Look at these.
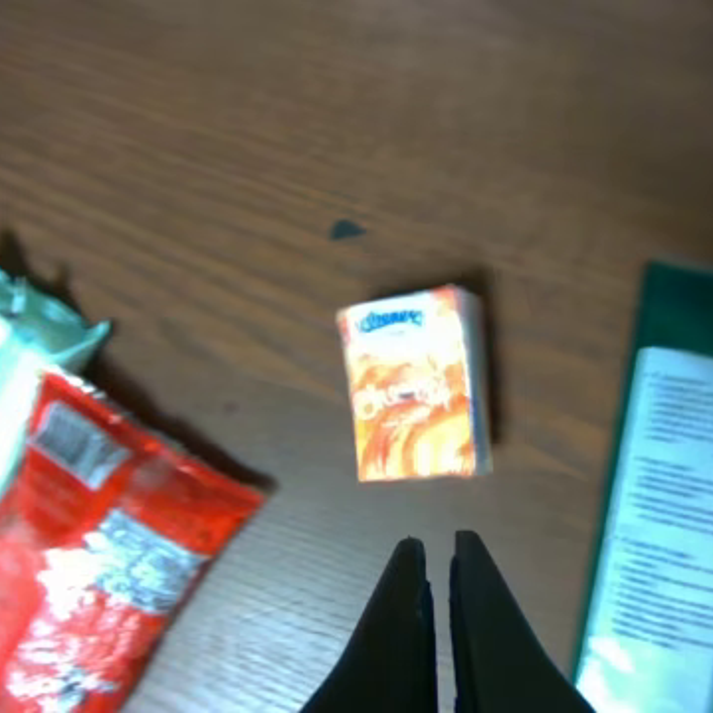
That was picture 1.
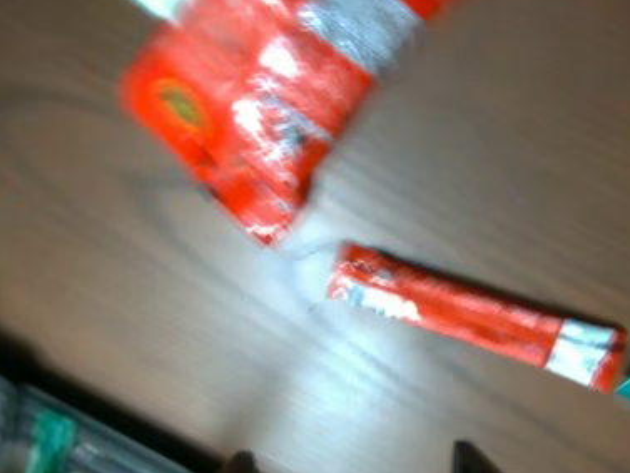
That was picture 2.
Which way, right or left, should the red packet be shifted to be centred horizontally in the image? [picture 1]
right

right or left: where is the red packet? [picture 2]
right

